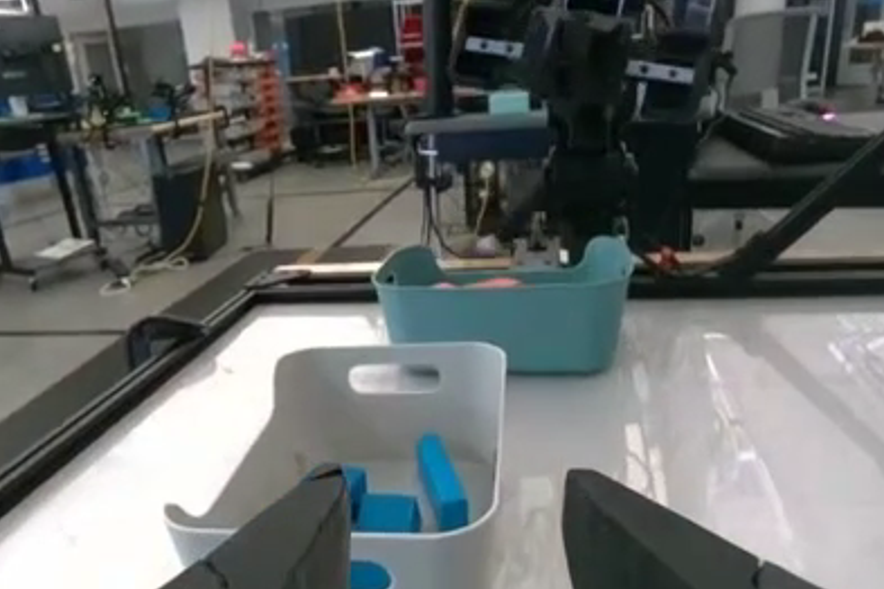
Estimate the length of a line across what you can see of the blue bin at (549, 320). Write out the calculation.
Real span ≈ 19.1 cm
Opposite edges: (385, 317), (623, 304)
Span in the image = √((623 - 385)² + (317 - 304)²) = 238 px
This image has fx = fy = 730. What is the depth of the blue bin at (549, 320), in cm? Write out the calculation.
Depth = focal length · real span / span in the image = 730 · 19.1 / 238 = 58.6 cm
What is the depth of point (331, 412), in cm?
48.0
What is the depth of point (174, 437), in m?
0.516
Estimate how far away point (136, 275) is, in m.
3.614
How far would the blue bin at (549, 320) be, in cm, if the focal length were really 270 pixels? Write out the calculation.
Depth = focal length · real span / span in the image = 270 · 19.1 / 238 = 21.7 cm
